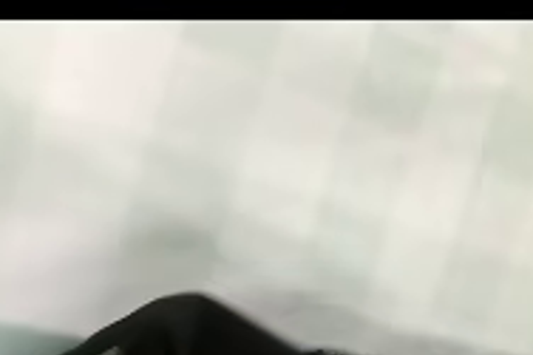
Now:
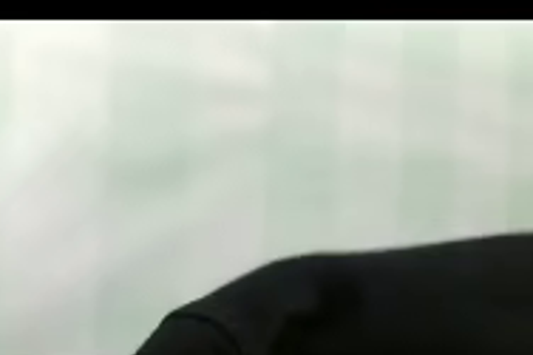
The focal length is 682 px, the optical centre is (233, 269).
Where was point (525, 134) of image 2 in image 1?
out of view
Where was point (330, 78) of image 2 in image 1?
out of view
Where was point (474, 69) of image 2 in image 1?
out of view
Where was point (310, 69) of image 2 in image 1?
out of view
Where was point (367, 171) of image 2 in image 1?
out of view
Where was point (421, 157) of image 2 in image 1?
out of view
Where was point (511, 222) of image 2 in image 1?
out of view
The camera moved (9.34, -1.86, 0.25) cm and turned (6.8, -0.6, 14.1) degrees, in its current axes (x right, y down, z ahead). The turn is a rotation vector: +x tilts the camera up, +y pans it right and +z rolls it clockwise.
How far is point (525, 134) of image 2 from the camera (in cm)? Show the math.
Same point in image 1: out of view, so can't triangulate
Depth ≈ 39.8 cm
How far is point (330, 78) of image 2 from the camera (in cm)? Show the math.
Same point in image 1: out of view, so can't triangulate
Depth ≈ 33.7 cm
